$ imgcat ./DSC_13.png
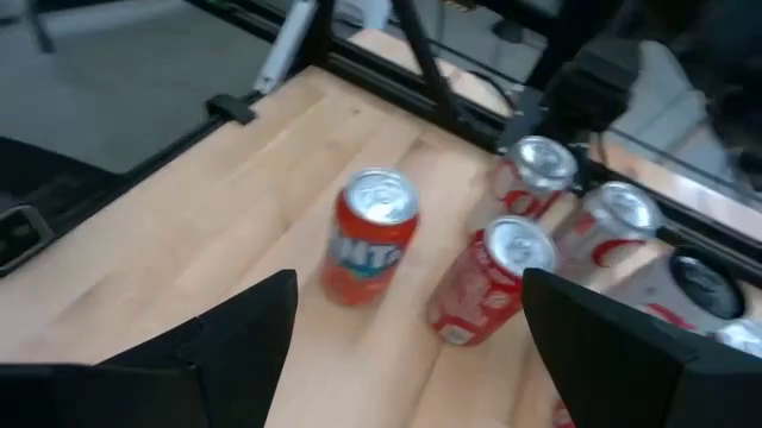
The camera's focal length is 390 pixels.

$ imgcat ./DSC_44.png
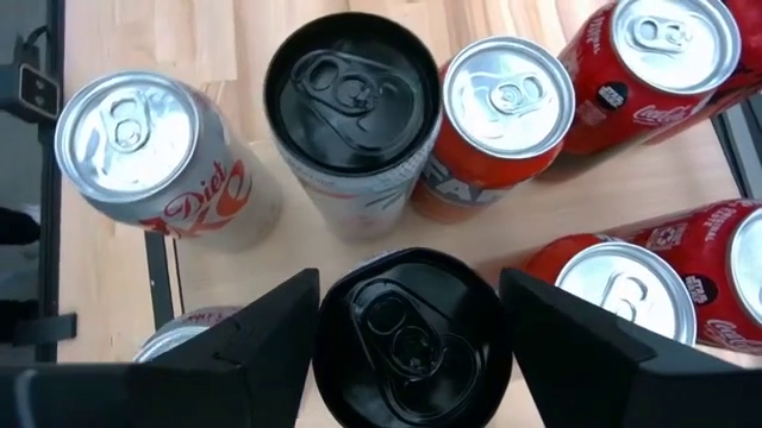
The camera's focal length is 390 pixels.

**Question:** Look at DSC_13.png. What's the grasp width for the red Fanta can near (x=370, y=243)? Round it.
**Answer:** 6cm

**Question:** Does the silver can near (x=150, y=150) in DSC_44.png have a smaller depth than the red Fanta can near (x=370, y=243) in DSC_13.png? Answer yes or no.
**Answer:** Yes

